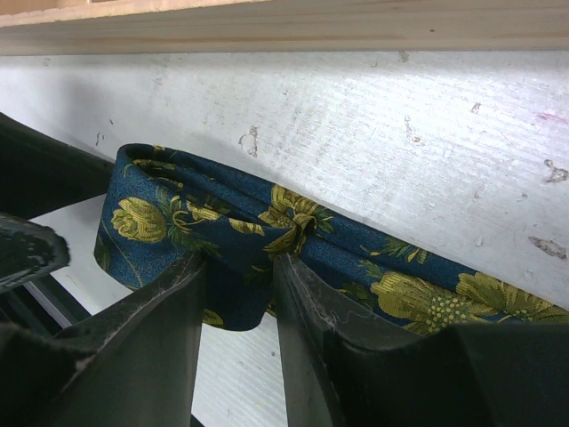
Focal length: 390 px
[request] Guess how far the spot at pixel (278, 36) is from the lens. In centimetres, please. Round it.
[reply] 16 centimetres
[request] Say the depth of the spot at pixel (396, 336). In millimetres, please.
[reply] 73 millimetres
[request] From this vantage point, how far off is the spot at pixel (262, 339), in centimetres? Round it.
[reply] 18 centimetres
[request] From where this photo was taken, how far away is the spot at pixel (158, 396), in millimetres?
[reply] 70 millimetres
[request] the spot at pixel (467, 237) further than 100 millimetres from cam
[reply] yes
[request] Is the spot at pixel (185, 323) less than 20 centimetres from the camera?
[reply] yes
